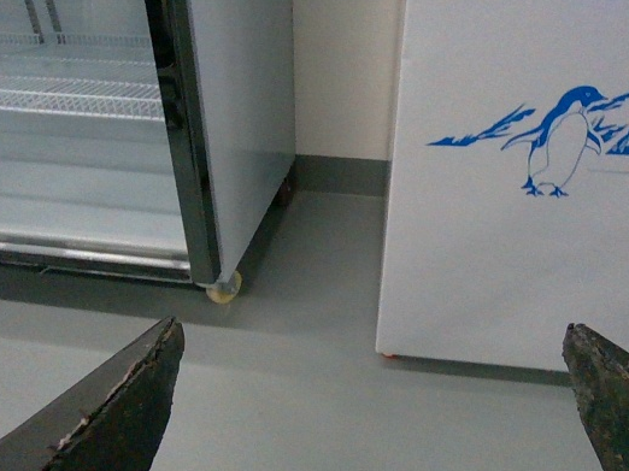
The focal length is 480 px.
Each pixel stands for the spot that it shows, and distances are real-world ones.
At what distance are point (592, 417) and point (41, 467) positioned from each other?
90 millimetres

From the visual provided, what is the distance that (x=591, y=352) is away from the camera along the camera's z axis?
89 millimetres

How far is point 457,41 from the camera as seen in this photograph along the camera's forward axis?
1.485ft

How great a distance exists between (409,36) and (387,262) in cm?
27.3

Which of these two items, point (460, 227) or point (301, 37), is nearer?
point (460, 227)

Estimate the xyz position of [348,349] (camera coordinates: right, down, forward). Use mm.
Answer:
(57, 188, 788)

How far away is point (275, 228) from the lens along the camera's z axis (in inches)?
43.71

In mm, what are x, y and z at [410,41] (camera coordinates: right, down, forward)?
(93, -188, 462)

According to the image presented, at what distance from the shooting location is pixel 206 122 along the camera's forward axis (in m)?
0.608

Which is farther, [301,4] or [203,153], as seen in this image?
[301,4]

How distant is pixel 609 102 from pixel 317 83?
668mm

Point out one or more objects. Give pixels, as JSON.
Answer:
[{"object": "tall display cooler", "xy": [237, 86]}, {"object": "pale caster", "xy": [224, 288]}, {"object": "grey floor", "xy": [306, 423]}]

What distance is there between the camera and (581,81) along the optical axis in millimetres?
447

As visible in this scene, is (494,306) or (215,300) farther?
(215,300)

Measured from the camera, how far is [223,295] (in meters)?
0.875

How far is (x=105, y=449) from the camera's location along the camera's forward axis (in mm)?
73

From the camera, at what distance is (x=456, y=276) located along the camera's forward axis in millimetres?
598
